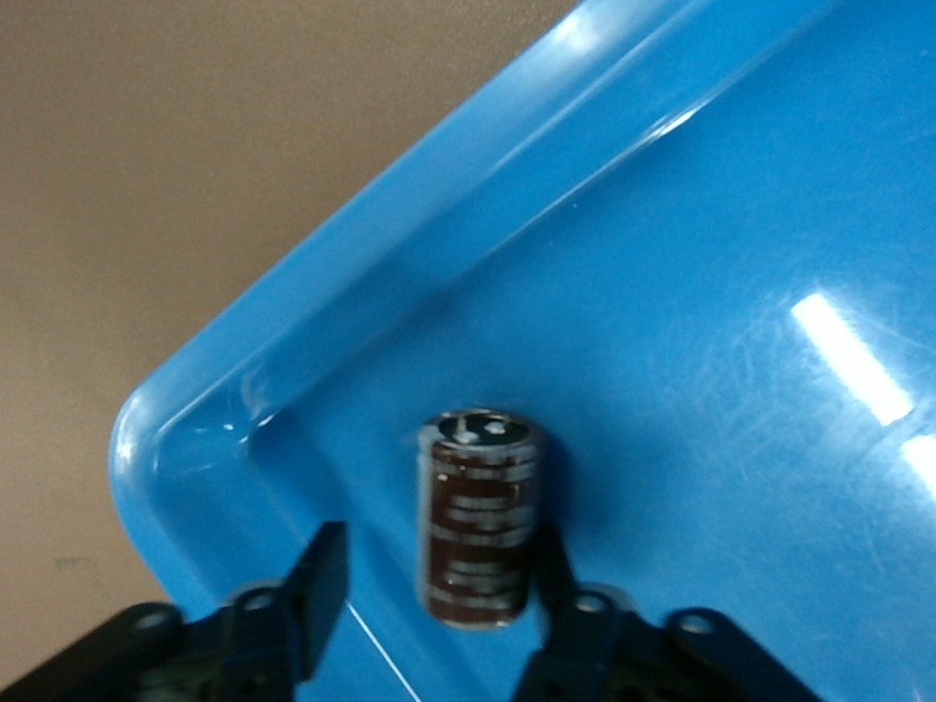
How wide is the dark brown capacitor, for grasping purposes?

2.8 cm.

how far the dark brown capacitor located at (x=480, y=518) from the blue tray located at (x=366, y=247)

6.3 cm.

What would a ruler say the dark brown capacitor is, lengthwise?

5.1 cm.

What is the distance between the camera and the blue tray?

11.7 cm.

